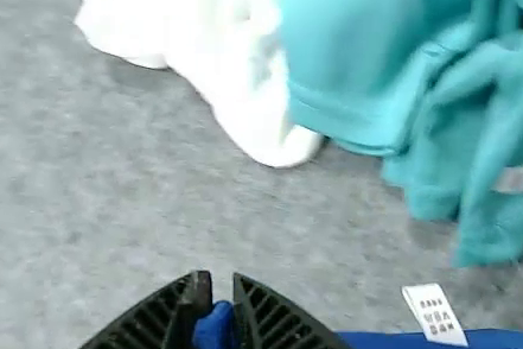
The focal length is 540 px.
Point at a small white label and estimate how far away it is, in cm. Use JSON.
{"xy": [427, 300], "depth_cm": 23.9}
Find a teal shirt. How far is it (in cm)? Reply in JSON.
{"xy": [459, 50], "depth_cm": 23.2}
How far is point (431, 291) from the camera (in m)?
0.24
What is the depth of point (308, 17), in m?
0.24
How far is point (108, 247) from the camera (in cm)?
31.3
